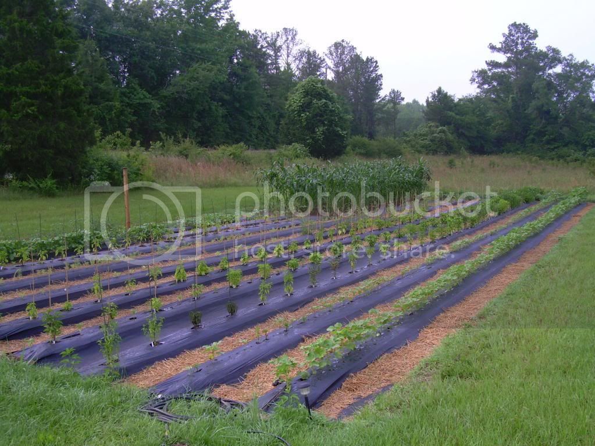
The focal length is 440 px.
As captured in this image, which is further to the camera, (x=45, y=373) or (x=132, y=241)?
(x=132, y=241)

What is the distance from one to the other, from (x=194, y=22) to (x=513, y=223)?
114 ft

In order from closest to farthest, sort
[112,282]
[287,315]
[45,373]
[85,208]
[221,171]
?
[45,373], [287,315], [112,282], [85,208], [221,171]

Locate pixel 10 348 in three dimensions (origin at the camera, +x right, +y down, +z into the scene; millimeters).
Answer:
(-2699, 1182, 4188)

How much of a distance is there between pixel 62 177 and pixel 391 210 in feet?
34.9

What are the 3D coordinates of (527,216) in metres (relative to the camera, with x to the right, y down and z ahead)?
(6.26, -0.17, 12.12)

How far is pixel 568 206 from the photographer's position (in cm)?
1338

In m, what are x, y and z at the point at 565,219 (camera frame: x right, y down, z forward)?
(7.05, -0.09, 11.70)

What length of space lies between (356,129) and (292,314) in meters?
43.2

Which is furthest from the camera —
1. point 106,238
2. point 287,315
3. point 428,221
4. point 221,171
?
point 221,171

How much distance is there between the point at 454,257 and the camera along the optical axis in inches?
297

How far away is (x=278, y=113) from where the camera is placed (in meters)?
42.6

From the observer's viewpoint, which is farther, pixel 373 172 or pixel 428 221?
pixel 373 172

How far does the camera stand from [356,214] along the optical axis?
445 inches

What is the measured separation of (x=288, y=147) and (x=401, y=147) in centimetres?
1258

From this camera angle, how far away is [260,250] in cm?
702

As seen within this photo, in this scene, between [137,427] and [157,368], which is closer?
[137,427]

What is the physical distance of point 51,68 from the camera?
14281mm

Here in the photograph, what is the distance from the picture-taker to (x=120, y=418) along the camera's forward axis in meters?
2.79

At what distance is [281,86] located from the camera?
144 feet

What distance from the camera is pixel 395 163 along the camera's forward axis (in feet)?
49.4

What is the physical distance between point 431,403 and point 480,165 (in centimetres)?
2826

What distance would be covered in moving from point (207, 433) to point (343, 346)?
1582 millimetres
